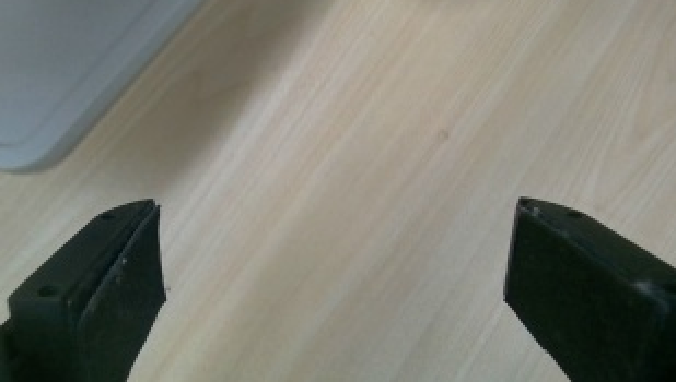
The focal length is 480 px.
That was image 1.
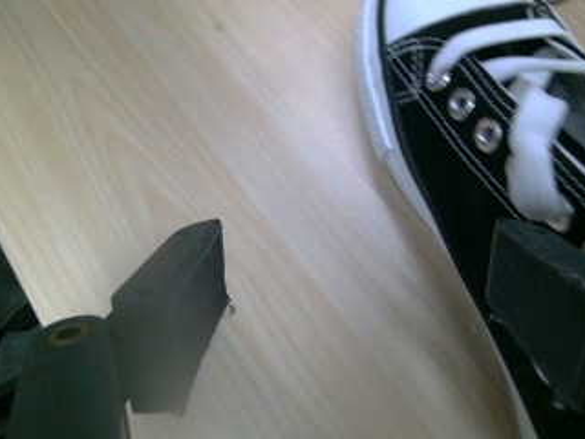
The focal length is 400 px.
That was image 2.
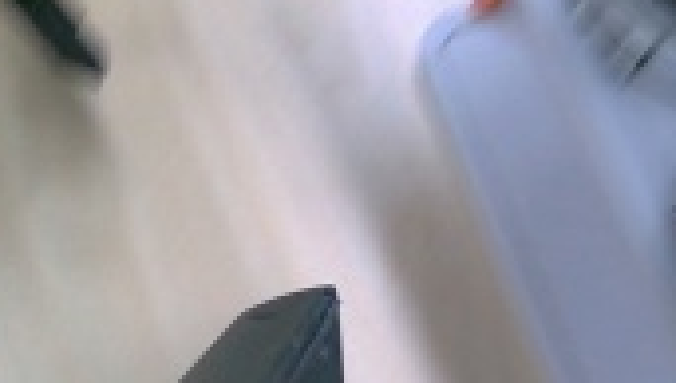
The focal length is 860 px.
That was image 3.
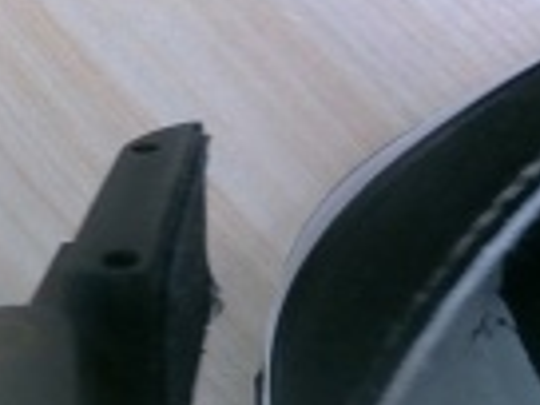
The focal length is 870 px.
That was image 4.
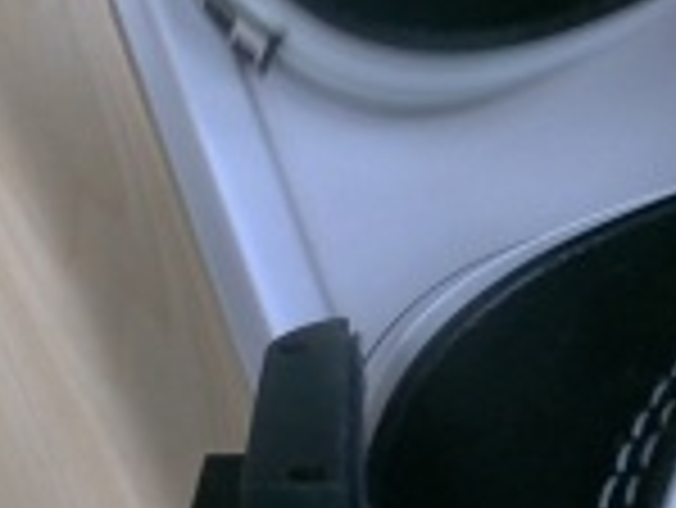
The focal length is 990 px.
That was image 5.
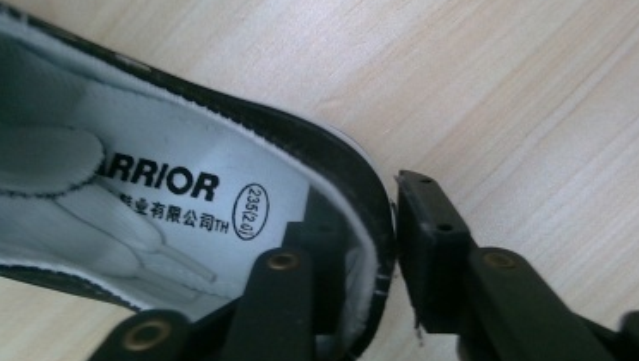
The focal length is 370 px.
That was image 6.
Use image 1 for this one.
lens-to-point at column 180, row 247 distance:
0.200 m
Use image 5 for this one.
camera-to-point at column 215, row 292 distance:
0.321 m
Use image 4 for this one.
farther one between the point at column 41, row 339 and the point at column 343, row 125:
the point at column 343, row 125
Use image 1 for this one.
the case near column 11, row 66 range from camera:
0.189 m
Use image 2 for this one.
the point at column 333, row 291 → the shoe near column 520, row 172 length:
0.096 m
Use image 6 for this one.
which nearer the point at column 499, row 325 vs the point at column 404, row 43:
the point at column 499, row 325
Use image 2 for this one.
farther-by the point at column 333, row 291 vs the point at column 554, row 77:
0.044 m
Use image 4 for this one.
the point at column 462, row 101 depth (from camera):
0.141 m
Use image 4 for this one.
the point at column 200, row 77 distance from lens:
0.146 m
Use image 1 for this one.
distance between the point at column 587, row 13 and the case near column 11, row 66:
0.273 m
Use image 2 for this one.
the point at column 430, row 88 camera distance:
0.138 m
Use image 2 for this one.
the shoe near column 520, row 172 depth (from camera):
0.092 m
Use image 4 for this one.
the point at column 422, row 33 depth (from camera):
0.141 m
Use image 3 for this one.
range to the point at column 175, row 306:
0.360 m
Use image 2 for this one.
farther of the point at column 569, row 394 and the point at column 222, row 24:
the point at column 222, row 24
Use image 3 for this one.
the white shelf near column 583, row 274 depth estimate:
0.349 m
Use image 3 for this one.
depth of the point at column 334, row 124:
0.378 m
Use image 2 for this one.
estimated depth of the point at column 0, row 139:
0.216 m
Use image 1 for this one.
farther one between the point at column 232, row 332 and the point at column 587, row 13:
the point at column 587, row 13
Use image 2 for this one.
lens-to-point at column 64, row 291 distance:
0.188 m
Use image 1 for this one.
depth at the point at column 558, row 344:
0.086 m
